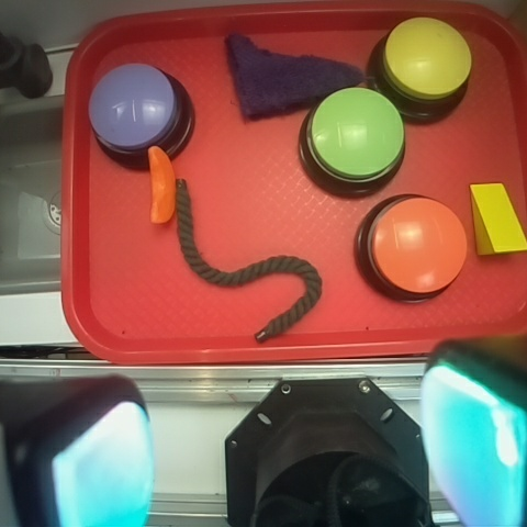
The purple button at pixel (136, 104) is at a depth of 27 cm.
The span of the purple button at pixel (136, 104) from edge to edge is 7 cm.
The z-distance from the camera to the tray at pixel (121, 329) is 29 cm.
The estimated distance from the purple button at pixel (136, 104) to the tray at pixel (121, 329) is 18 cm.
